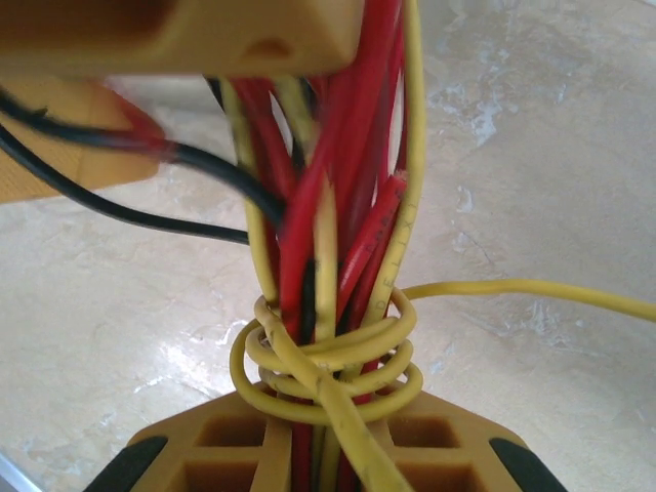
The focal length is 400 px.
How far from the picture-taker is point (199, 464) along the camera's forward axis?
0.060 meters

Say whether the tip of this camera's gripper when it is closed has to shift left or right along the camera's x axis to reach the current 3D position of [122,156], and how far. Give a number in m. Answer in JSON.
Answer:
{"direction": "left", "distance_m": 0.059}

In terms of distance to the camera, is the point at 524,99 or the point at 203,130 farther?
the point at 203,130

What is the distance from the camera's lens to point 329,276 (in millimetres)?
71

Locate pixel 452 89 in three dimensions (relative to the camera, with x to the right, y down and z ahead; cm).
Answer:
(7.1, -8.6, 22.4)

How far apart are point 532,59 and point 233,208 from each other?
0.185 metres

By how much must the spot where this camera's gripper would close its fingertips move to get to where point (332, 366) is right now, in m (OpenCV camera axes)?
(0.000, -0.013, -0.027)

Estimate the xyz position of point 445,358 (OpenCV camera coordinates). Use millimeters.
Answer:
(62, 59, 207)

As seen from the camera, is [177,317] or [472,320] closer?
[472,320]

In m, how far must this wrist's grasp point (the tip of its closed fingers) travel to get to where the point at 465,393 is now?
0.137

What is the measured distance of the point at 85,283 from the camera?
0.238m

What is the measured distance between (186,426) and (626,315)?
217 millimetres

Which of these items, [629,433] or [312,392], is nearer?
[312,392]

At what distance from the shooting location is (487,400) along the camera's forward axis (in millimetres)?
202

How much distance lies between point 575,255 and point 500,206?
44mm

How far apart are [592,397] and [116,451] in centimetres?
25.2

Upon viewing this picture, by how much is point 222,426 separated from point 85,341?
203 millimetres

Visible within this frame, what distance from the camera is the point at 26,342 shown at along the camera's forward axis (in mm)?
238

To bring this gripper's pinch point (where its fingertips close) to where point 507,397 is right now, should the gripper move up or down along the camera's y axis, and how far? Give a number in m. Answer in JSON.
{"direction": "down", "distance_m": 0.043}

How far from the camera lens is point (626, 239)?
0.665 ft

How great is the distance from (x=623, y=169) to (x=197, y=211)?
0.231m

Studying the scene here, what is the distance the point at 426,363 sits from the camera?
208mm

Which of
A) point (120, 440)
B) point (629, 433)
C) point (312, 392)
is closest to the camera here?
point (312, 392)

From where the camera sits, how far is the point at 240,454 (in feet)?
0.198

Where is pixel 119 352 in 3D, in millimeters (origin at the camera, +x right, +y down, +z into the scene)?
(-118, 62, 230)

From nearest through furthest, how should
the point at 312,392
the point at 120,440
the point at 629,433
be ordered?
the point at 312,392, the point at 629,433, the point at 120,440

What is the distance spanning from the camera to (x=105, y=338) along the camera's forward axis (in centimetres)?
23.2
